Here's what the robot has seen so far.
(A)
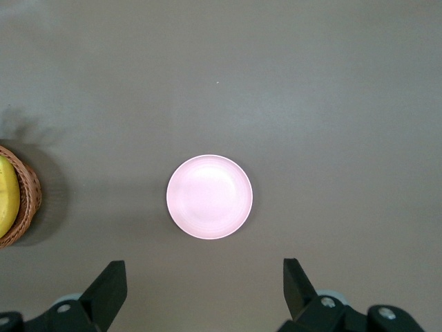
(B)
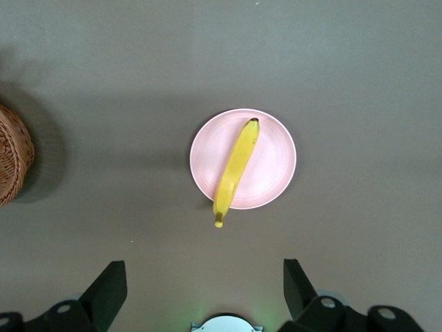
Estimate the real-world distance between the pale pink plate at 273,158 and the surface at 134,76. 11.6 inches.
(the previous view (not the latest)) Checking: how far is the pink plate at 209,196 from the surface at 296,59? 14.7 inches.
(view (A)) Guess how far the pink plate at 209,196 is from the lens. 24.8 inches.
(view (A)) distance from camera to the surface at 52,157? 24.6 inches.
